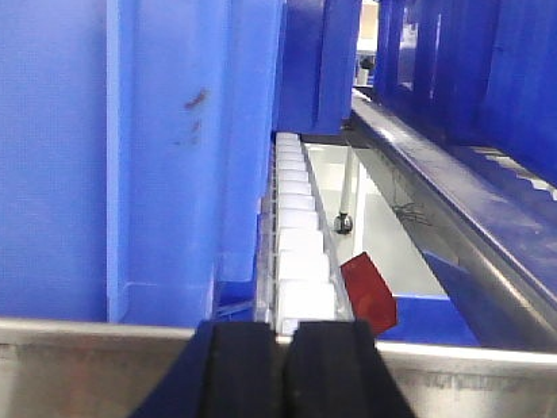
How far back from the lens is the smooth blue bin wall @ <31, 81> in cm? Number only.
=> 18.1
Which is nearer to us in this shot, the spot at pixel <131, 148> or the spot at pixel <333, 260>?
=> spot at pixel <131, 148>
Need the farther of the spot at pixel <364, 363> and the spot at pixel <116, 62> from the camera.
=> spot at pixel <116, 62>
